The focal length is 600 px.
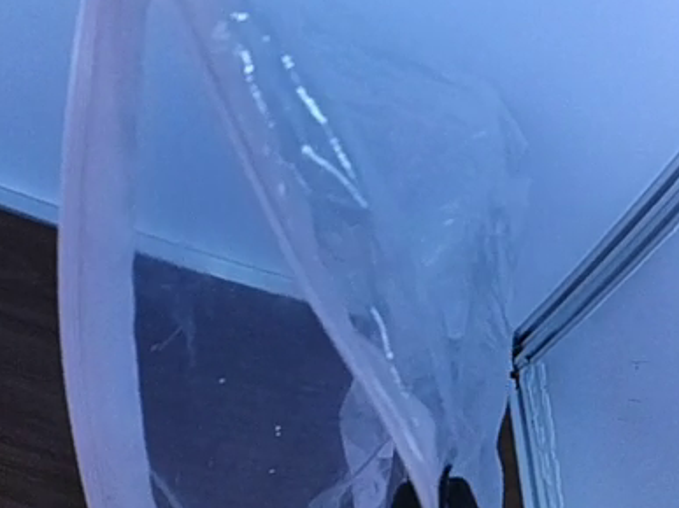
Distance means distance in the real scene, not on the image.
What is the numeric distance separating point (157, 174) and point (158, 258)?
81mm

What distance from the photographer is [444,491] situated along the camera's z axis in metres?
0.087

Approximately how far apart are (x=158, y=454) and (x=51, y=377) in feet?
0.321

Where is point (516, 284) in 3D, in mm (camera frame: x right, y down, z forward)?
(172, 32, 565)

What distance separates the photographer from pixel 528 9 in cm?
36.4

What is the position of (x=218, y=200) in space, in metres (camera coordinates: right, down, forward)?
(-0.103, -0.044, 0.499)

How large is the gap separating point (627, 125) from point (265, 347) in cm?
35.1

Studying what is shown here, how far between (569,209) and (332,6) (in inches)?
10.69

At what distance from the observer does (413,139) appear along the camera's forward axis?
43.9 centimetres

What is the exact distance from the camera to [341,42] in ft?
1.287

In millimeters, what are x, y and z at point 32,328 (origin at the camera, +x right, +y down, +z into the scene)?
(-243, 63, 428)

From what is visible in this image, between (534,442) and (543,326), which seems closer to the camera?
(534,442)

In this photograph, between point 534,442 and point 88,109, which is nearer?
point 88,109

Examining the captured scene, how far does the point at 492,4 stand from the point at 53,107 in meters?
0.348

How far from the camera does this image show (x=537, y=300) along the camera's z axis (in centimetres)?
58.4

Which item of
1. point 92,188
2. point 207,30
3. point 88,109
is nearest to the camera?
point 207,30

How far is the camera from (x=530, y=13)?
365mm

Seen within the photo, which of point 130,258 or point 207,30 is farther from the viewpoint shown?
point 130,258

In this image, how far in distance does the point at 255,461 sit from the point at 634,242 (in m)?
0.373

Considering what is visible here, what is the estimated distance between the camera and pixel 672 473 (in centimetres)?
39.1

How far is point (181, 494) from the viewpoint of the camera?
0.405m

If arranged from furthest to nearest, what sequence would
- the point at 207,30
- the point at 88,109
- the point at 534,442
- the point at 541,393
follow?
the point at 541,393
the point at 534,442
the point at 88,109
the point at 207,30

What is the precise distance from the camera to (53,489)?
1.184 feet
